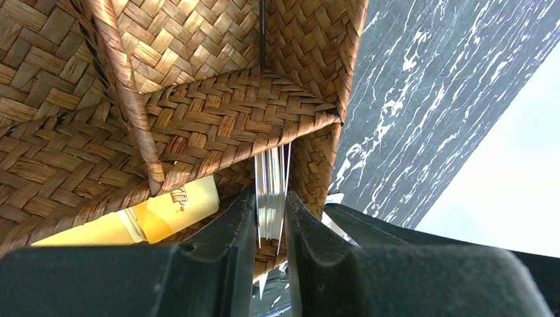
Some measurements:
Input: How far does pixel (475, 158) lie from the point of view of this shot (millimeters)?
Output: 709
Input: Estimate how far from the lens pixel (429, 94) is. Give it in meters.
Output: 0.375
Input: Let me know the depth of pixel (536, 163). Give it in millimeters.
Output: 631
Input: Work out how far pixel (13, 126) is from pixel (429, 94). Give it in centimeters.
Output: 41.4
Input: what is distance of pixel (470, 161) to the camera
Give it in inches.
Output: 28.2
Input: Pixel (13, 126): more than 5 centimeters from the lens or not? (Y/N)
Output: Y
